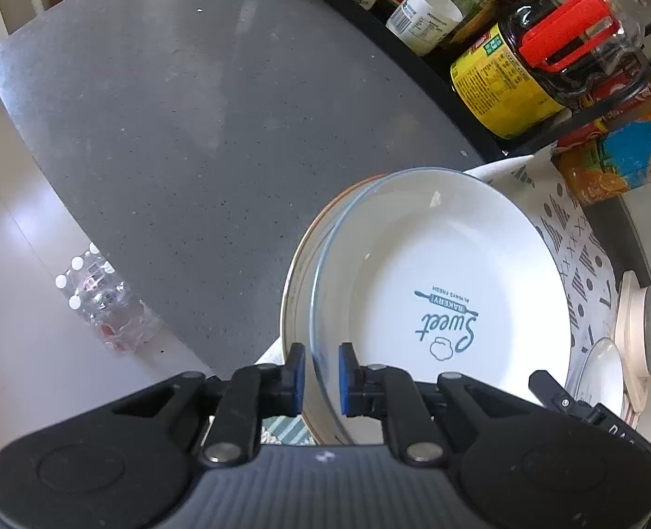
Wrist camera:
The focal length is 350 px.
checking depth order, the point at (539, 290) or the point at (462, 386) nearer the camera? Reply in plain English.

The point at (462, 386) sits closer.

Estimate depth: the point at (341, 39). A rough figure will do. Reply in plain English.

Looks like 27 cm.

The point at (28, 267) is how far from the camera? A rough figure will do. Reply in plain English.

Roughly 74 cm.

